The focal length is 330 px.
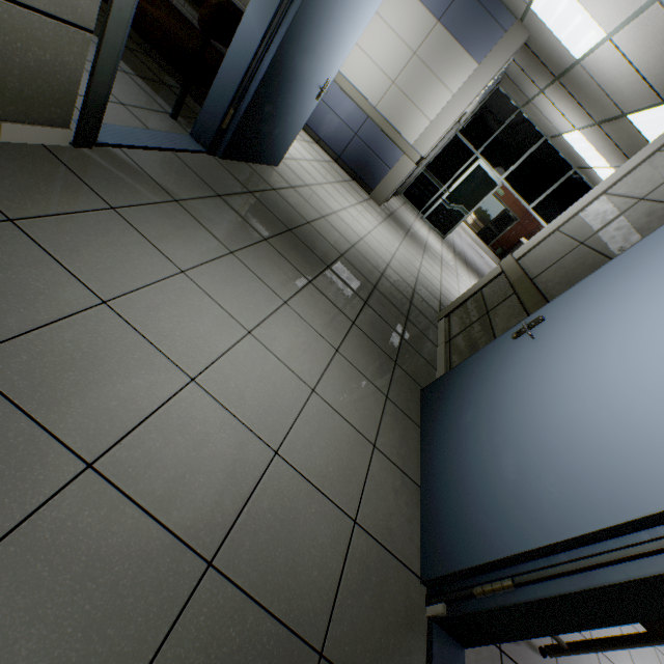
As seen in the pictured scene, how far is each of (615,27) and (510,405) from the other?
452cm

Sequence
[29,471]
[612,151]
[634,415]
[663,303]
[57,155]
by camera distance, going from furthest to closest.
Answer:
[612,151], [57,155], [663,303], [634,415], [29,471]

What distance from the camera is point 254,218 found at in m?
2.84

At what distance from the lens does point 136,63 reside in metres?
3.27

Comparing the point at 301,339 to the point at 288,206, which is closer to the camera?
the point at 301,339

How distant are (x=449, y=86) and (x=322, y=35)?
380 centimetres

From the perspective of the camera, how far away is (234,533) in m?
1.20

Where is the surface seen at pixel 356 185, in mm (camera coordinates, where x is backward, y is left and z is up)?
(-6504, -478, 2876)

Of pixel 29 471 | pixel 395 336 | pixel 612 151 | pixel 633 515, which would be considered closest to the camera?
pixel 29 471

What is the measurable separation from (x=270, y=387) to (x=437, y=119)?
6.09m

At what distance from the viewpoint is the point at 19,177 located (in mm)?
1553

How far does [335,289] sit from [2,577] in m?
2.53

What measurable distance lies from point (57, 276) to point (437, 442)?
2176 mm

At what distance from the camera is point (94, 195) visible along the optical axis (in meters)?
1.80

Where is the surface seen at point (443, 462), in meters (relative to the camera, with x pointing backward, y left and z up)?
(-1.96, -0.66, -0.77)

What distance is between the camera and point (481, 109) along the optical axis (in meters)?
8.23

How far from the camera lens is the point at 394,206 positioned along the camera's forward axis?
25.6 feet

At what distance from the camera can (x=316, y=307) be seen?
2576 mm

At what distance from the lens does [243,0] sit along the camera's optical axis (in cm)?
317

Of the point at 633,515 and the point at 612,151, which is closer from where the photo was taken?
the point at 633,515

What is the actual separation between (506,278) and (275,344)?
2778mm

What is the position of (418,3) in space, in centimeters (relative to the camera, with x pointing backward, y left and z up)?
(-526, -137, 520)

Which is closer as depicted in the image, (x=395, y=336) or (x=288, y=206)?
(x=395, y=336)
